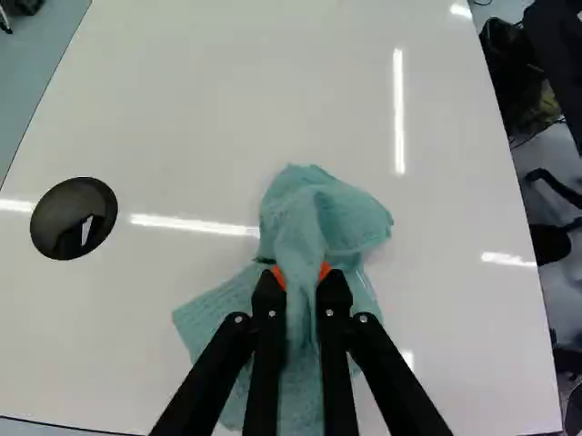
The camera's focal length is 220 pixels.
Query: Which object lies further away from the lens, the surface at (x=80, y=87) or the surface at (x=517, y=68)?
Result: the surface at (x=517, y=68)
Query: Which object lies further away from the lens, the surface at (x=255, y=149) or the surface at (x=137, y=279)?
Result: the surface at (x=255, y=149)
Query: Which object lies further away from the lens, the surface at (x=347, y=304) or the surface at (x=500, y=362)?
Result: the surface at (x=500, y=362)
